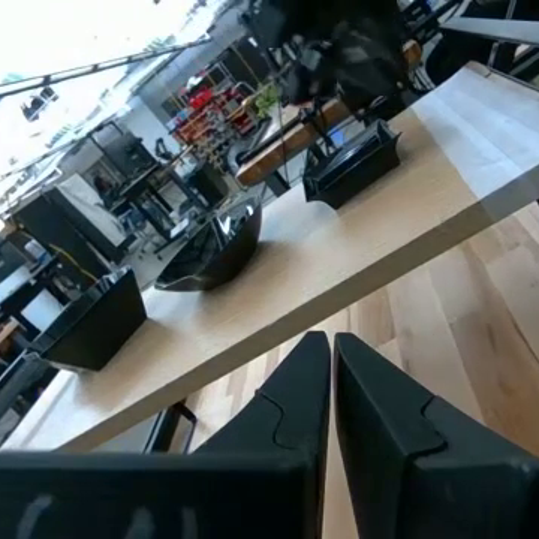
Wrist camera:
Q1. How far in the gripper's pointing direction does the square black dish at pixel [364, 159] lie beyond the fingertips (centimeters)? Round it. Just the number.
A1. 19

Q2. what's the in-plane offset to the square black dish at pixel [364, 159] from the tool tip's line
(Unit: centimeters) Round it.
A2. right 3 and up 2

